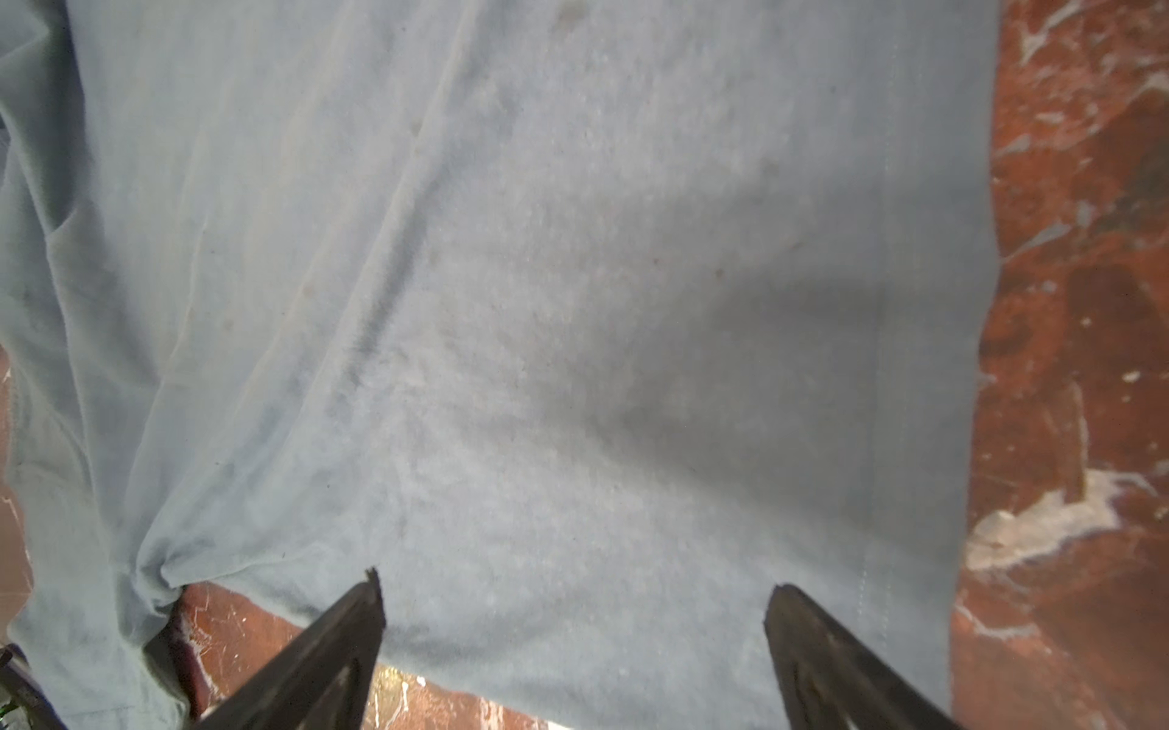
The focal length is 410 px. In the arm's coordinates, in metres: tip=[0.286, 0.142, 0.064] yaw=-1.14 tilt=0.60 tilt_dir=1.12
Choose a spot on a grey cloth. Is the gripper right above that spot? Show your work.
Grey cloth: pixel (497, 300)
Where the gripper would land: (627, 517)
Offset right in the image ≈ -0.051 m
Offset up in the image ≈ 0.074 m
Image right, in the arm's axes = (cos(yaw), sin(yaw)) = (cos(-1.14), sin(-1.14)) = (0.418, -0.909)
Image up, in the arm's axes = (-sin(yaw), cos(yaw)) = (0.909, 0.418)
Move = offset right × image right + offset up × image up = -0.051 × (0.418, -0.909) + 0.074 × (0.909, 0.418) = (0.046, 0.077) m
Target = tip + move = (0.286, 0.142) + (0.046, 0.077) = (0.332, 0.219) m
Length of the move = √(0.046² + 0.077²) = 0.090 m
Lined up (within 0.02 m)? 0.090 ≥ 0.02, so no
